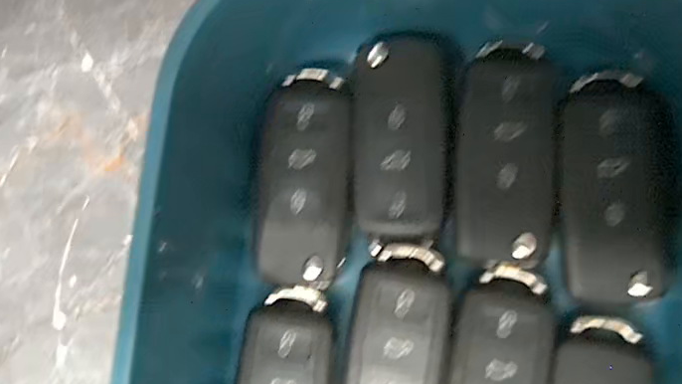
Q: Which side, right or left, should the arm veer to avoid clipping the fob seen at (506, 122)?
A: left
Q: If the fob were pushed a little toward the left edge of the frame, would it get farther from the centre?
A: no
